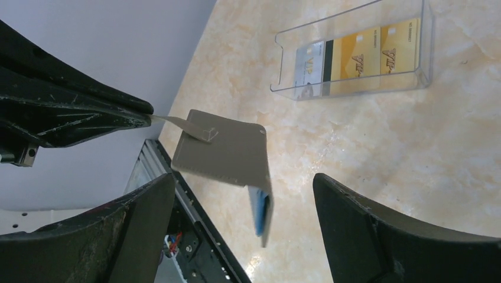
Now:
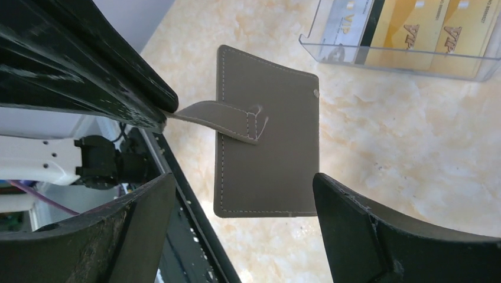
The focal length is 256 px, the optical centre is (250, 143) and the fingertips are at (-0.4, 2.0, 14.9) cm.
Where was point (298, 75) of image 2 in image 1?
[245, 124]
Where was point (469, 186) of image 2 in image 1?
[441, 180]
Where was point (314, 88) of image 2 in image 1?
[261, 129]
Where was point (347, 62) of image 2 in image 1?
[316, 96]
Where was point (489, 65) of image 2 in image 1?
[426, 73]
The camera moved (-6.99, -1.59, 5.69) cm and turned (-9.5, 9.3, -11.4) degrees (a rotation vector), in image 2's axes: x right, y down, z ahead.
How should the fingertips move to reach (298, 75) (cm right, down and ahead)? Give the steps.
In image 1: (245, 124)
Lens distortion: small
Without the rotation = (245, 124) rotated by (9.5, -9.3, 11.4) degrees = (211, 75)
Parallax in x = 211 - 298 = -87 px
Pixels from centre = 211 - 250 = -39 px
Depth = (focal length × move right - pixels from centre × move ahead) / parallax = (256 × (-6.99) - (-39) × 5.69) / (-87) = (-1789.44 - (-221.91)) / (-87) = -1567.53 / (-87) = 18.0 cm
Right of the camera = (x - centre x) × depth / focal length = (298 - 250) × 18.0 / 256 = 3.4 cm
Down from the camera = (y - centre y) × depth / focal length = (75 - 143) × 18.0 / 256 = -4.8 cm
From the fingertips = (right, down, depth) - fingertips = (3.4, -4.8, 18.0) - (-0.4, 2.0, 14.9) = (3.8, -6.8, 3.1) cm
Would the fingertips close on that exact spot? no
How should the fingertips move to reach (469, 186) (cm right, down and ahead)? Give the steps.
In image 1: (441, 180)
Lens distortion: small
Without the rotation = (441, 180) rotated by (9.5, -9.3, 11.4) degrees = (375, 165)
Parallax in x = 375 - 469 = -94 px
Pixels from centre = 375 - 250 = 125 px
Depth = (focal length × move right - pixels from centre × move ahead) / parallax = (256 × (-6.99) - 125 × 5.69) / (-94) = (-1789.44 - 711.25) / (-94) = -2500.69 / (-94) = 26.6 cm
Right of the camera ≈ 23.1 cm
Down from the camera ≈ 4.6 cm
From the fingertips = (right, down, depth) - fingertips = (23.1, 4.6, 26.6) - (-0.4, 2.0, 14.9) = (23.5, 2.6, 11.7) cm
Would the fingertips close on that exact spot? no
